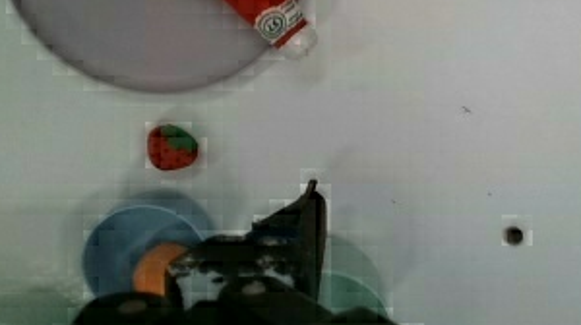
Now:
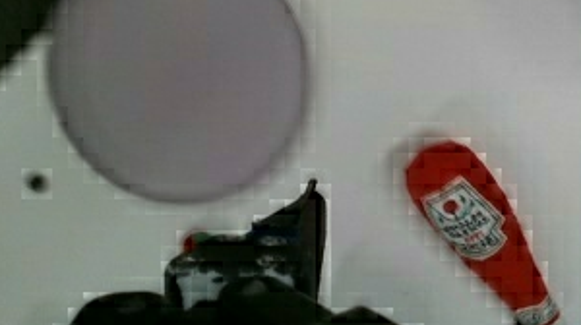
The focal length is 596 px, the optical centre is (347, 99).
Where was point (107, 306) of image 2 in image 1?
on the gripper
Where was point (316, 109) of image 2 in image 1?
hidden
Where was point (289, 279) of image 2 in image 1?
on the gripper
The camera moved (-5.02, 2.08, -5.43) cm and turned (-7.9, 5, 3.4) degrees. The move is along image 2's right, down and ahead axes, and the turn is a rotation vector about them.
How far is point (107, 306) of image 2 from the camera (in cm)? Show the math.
Same point in image 1: it moves with the camera, so can't triangulate
Depth by eye ≈ 9.6 cm
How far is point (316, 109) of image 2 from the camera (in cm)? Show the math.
Same point in image 1: hidden, so can't triangulate
Depth by eye ≈ 56.9 cm
